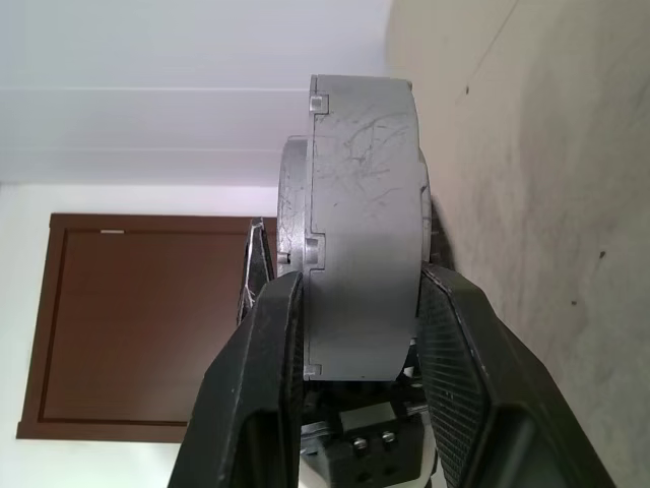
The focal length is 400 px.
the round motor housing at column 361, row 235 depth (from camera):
0.09 metres
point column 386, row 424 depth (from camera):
0.14 metres
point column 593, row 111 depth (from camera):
0.18 metres
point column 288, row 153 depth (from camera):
0.11 metres
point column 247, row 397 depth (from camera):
0.06 metres
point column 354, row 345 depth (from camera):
0.10 metres
